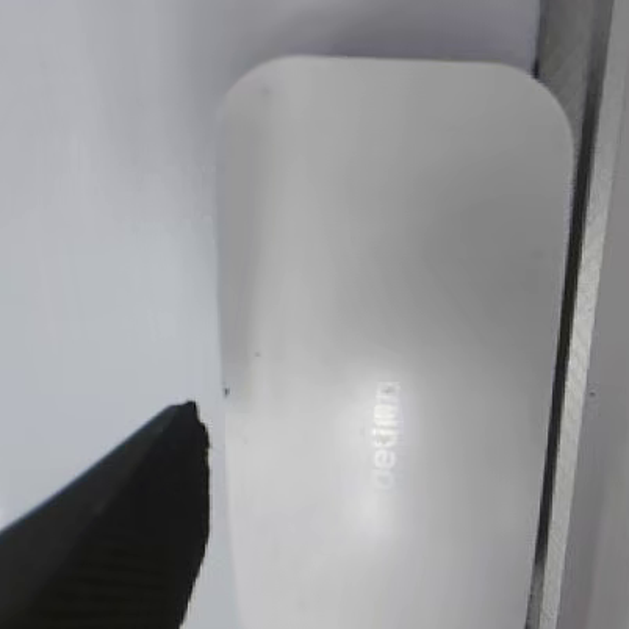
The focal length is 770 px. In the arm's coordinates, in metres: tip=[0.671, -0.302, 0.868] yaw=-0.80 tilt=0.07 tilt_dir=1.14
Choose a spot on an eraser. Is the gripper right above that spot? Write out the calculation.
Eraser: pixel (395, 365)
Going straight down, the gripper lands at: (422, 375)
Gap right in the image ≈ -0.005 m
Gap up in the image ≈ 0.002 m
Image right, in the arm's axes = (cos(yaw), sin(yaw)) = (cos(-0.80), sin(-0.80)) = (0.697, -0.717)
Image up, in the arm's axes = (-sin(yaw), cos(yaw)) = (0.717, 0.697)
Move = gap right × image right + gap up × image up = -0.005 × (0.697, -0.717) + 0.002 × (0.717, 0.697) = (-0.002, 0.005) m
New position = tip + move = (0.671, -0.302) + (-0.002, 0.005) = (0.669, -0.297) m
Distance to move = √((-0.002)² + 0.005²) = 0.005 m
Lined up (within 0.02 m)? 0.005 < 0.02, so yes
